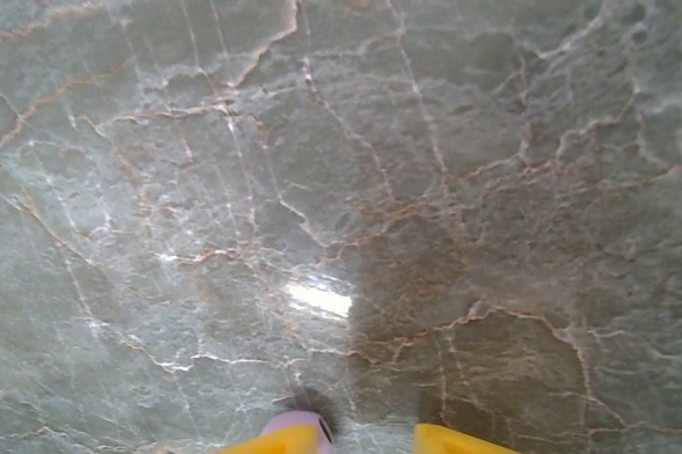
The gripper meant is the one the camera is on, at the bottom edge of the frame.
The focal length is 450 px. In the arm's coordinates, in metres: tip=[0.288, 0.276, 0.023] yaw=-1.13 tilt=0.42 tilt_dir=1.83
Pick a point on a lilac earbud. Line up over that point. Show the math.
Lilac earbud: at (324, 446)
Going straight down, the gripper lands at: (376, 425)
Gap right in the image ≈ -0.011 m
Gap up in the image ≈ -0.008 m
Image right, in the arm's axes = (cos(yaw), sin(yaw)) = (cos(-1.13), sin(-1.13)) = (0.427, -0.904)
Image up, in the arm's axes = (-sin(yaw), cos(yaw)) = (0.904, 0.427)
Move = gap right × image right + gap up × image up = -0.011 × (0.427, -0.904) + (-0.008) × (0.904, 0.427) = (-0.012, 0.007) m
Target = tip + move = (0.288, 0.276) + (-0.012, 0.007) = (0.276, 0.283) m
Length of the move = √((-0.012)² + 0.007²) = 0.014 m
Already lined up (within 0.02 m)? 0.014 < 0.02, so yes
